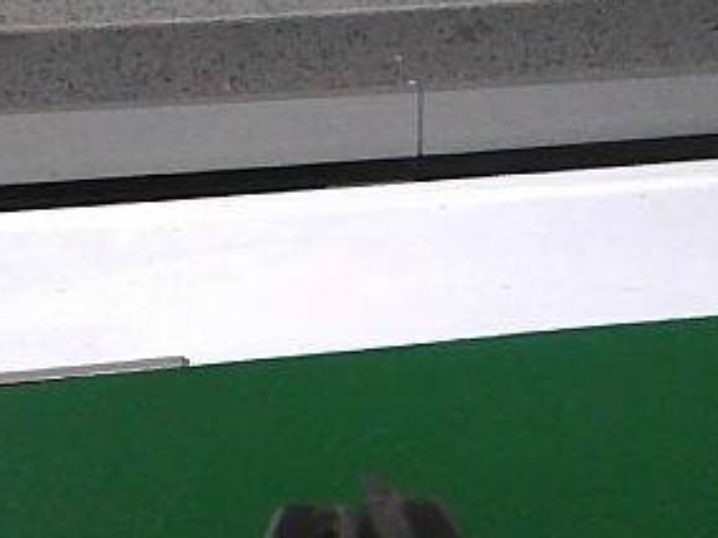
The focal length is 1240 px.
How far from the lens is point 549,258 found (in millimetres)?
560

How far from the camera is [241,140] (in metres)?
0.592

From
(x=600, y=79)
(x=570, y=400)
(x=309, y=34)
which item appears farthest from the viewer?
(x=600, y=79)

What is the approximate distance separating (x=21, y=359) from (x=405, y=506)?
1.401 ft

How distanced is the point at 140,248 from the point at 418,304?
13.3 cm

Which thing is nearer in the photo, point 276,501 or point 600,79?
point 276,501

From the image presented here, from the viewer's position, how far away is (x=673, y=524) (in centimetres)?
36.1

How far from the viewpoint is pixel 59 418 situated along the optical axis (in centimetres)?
39.9

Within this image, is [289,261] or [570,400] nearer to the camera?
[570,400]

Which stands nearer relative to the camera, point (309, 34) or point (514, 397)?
point (514, 397)

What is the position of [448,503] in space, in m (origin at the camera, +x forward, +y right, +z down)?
(0.369, 0.027, 0.070)

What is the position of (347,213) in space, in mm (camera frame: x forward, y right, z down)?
(590, -5, -26)

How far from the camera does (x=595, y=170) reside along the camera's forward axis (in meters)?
0.611

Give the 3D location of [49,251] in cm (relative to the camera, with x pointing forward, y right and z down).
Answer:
(57.1, -14.3, -0.8)

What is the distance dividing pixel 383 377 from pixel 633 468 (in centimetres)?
8.6

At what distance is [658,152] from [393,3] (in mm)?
162

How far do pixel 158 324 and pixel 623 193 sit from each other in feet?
0.756

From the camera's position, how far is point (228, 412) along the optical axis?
399 millimetres

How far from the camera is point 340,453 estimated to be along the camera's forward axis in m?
0.385

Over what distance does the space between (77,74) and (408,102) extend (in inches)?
5.98

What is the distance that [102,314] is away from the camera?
0.537m

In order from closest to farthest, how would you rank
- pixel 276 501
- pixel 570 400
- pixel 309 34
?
pixel 276 501
pixel 570 400
pixel 309 34

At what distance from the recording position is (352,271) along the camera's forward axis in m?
0.556
